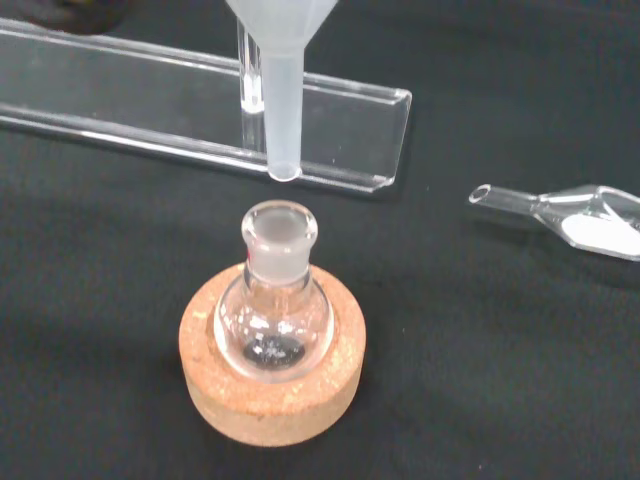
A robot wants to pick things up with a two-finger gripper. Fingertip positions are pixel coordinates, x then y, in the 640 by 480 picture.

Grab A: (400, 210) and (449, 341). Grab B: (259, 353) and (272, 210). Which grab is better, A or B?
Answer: B

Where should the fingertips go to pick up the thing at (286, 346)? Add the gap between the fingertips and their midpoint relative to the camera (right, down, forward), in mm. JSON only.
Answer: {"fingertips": [[191, 257], [369, 281]], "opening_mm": 70, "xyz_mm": [-16, 11, 238]}

